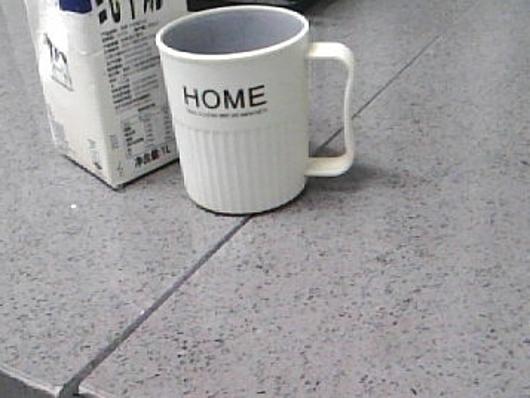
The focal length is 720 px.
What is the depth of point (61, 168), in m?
0.485
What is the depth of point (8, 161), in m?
0.506
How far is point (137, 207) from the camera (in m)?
0.427
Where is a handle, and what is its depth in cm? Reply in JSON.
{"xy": [322, 49], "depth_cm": 37.1}
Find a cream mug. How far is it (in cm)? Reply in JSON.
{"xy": [236, 69], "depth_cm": 34.7}
